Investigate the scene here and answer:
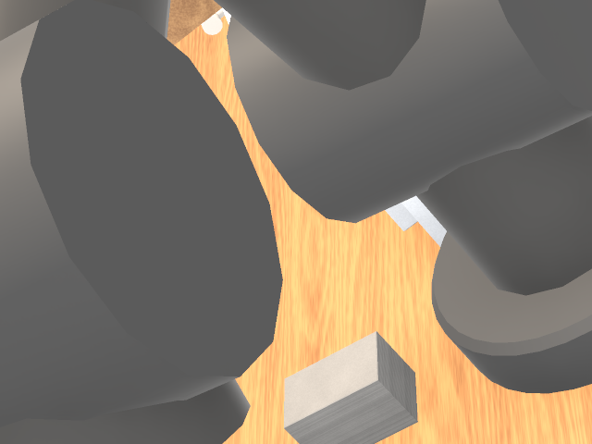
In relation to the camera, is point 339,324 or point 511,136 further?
point 339,324

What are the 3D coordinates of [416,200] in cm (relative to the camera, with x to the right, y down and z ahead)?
(5.7, -1.0, 103.4)

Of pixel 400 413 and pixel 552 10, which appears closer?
pixel 552 10

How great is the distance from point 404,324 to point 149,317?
501 mm

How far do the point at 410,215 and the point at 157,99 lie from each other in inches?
18.74

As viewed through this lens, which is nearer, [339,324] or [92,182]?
[92,182]

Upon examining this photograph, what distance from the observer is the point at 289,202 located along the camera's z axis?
46.45 inches

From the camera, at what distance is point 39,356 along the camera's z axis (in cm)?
55.0

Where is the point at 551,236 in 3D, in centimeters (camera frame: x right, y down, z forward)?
(10.7, 0.6, 91.5)

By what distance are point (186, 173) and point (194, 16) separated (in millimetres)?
402

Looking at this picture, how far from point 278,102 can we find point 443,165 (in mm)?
71

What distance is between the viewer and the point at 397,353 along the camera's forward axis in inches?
39.56

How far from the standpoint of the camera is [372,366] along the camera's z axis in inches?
38.58

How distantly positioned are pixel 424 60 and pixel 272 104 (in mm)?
69

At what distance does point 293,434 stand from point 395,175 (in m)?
0.163

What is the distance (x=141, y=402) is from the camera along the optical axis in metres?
0.572

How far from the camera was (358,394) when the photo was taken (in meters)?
0.977

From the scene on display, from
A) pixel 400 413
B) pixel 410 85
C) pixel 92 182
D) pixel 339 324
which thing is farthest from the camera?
pixel 339 324

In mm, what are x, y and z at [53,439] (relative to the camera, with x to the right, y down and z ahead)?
(-63, 57, 571)

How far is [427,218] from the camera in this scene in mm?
1040

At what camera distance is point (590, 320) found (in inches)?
35.72

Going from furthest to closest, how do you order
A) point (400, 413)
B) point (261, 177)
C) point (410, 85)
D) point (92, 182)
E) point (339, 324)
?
point (261, 177) > point (339, 324) > point (400, 413) > point (410, 85) > point (92, 182)

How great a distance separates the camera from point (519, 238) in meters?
0.915
